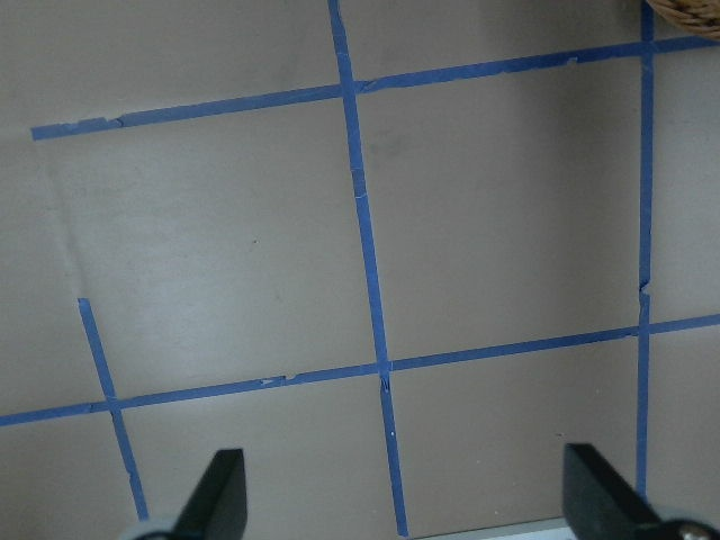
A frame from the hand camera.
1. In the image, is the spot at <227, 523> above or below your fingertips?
Below
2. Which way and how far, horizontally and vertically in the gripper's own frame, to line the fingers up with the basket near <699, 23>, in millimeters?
205 mm to the right, then 197 mm up
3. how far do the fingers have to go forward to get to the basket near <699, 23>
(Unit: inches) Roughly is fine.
Roughly 8 in
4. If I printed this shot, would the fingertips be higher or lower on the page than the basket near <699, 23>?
Lower
